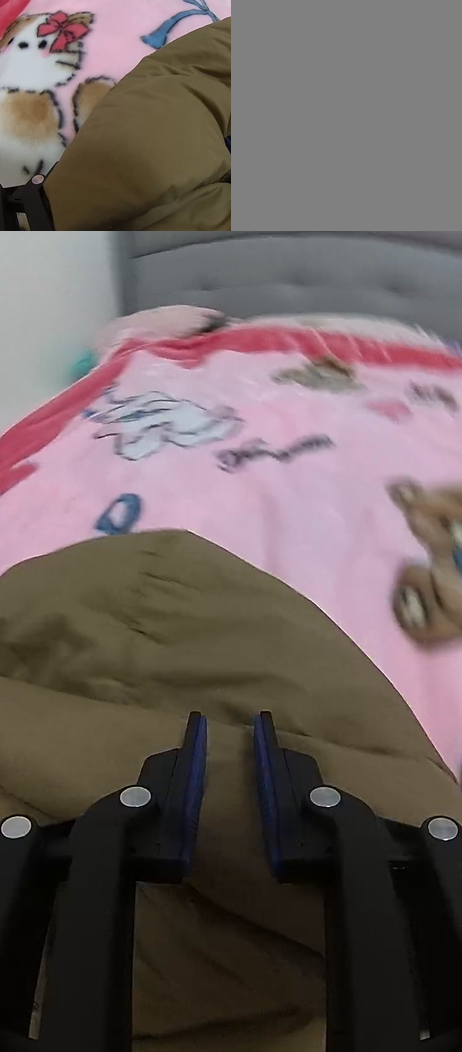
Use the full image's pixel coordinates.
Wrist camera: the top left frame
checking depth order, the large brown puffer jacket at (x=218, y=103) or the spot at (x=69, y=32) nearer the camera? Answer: Out of the large brown puffer jacket at (x=218, y=103) and the spot at (x=69, y=32), closest to the camera is the large brown puffer jacket at (x=218, y=103).
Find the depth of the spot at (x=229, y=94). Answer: Along the camera's viewing axis, the spot at (x=229, y=94) is 0.097 meters out.
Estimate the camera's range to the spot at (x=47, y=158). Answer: Along the camera's viewing axis, the spot at (x=47, y=158) is 0.135 meters out.
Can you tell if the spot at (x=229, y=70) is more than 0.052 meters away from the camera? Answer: yes
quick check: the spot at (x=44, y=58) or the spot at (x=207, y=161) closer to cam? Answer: For the spot at (x=44, y=58) versus the spot at (x=207, y=161), closer to the camera is the spot at (x=207, y=161).
